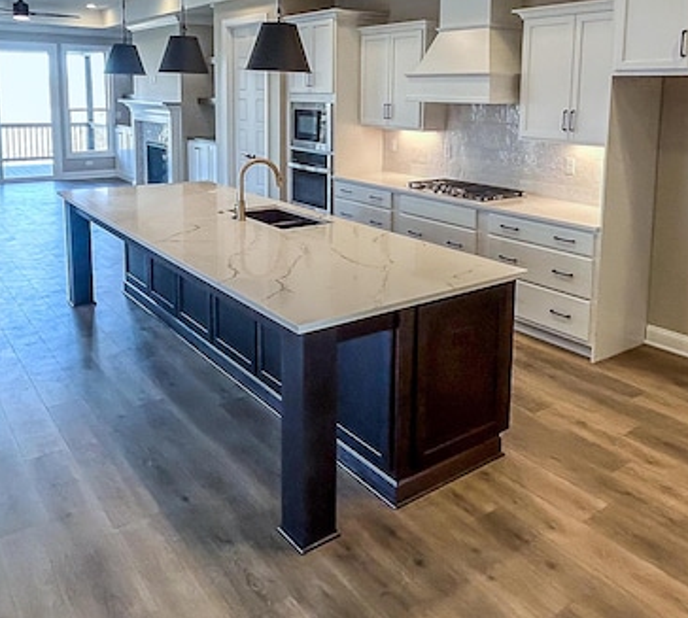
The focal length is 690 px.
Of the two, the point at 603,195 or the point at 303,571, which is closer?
the point at 303,571

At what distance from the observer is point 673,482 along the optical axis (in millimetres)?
3176

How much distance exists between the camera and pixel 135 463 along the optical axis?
120 inches

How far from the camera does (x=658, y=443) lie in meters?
3.51

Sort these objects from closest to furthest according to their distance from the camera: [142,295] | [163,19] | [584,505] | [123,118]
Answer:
1. [584,505]
2. [142,295]
3. [163,19]
4. [123,118]

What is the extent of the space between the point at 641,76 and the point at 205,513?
10.8 ft

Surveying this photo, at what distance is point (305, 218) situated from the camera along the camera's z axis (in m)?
3.97

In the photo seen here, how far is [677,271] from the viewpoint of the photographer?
4.57 meters

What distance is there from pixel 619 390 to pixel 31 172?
34.3 feet

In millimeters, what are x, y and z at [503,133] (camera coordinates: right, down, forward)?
(1196, -1354, 5330)

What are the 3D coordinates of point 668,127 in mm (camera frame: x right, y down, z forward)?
(1968, -1134, 4430)

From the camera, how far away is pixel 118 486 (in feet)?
9.40

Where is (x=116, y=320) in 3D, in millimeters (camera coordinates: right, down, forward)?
(-1619, 78, 4733)

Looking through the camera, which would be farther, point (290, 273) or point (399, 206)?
point (399, 206)

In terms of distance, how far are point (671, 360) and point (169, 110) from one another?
6937 mm

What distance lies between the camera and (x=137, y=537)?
2.56m

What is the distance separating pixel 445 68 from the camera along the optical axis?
496 centimetres

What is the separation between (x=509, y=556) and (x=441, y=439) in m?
0.52

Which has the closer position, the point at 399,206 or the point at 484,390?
the point at 484,390

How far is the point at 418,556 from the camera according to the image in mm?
2597

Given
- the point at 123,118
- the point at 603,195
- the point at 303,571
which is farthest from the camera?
the point at 123,118

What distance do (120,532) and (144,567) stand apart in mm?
233

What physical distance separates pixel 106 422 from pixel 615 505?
7.48 ft
